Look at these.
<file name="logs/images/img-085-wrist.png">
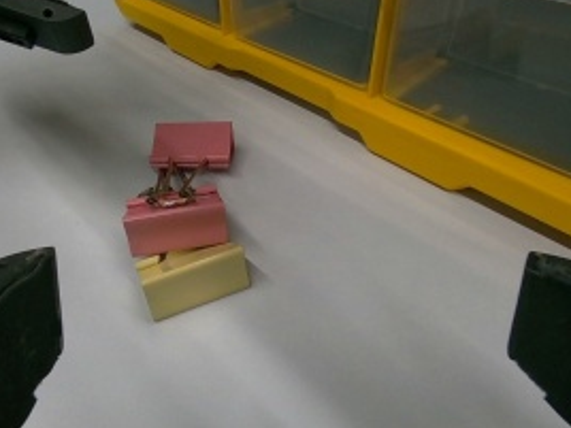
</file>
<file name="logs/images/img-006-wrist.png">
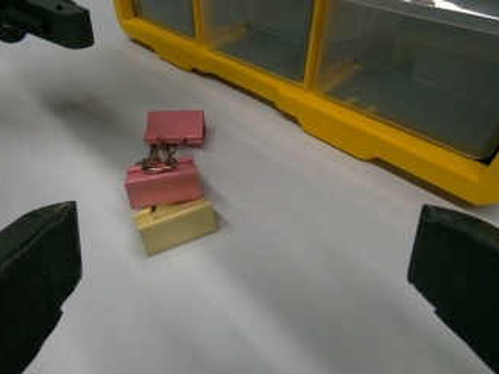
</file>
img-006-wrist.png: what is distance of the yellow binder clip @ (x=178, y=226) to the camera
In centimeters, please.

18.2

